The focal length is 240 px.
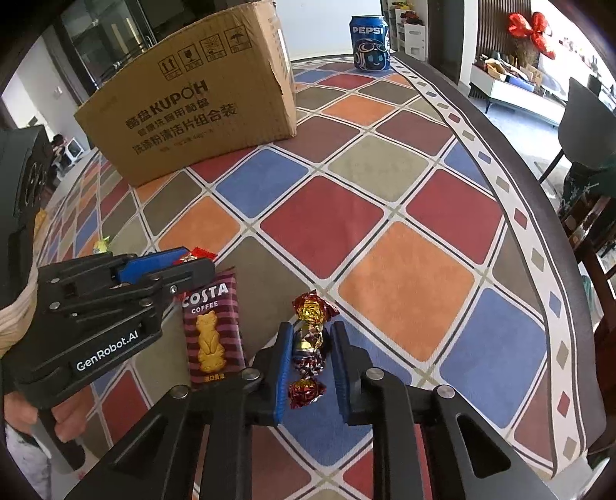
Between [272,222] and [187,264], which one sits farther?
[272,222]

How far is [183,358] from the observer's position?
0.135m

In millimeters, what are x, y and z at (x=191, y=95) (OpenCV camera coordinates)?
(-107, -152, 152)

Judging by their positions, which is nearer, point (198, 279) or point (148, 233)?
point (198, 279)

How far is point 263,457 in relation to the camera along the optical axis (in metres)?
0.097

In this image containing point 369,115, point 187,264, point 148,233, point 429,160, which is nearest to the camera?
point 187,264

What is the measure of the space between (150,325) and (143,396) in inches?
3.97

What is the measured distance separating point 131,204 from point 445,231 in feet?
1.112

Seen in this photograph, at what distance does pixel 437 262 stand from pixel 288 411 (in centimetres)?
12.5

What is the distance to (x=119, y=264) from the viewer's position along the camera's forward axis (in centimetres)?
12.3

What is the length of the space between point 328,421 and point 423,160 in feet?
0.677

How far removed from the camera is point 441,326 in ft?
0.385

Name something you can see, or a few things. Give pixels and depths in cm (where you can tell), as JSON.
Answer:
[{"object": "Pepsi can", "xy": [370, 42]}, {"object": "striped Costa Coffee biscuit packet", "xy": [212, 331], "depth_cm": 13.1}]

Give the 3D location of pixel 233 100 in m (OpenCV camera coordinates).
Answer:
(-0.070, -0.147, 0.167)

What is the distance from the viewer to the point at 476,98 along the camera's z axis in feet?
4.671

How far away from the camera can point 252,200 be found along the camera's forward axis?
0.185m

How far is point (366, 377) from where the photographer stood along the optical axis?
0.076 meters

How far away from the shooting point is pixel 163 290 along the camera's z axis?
10.6 cm
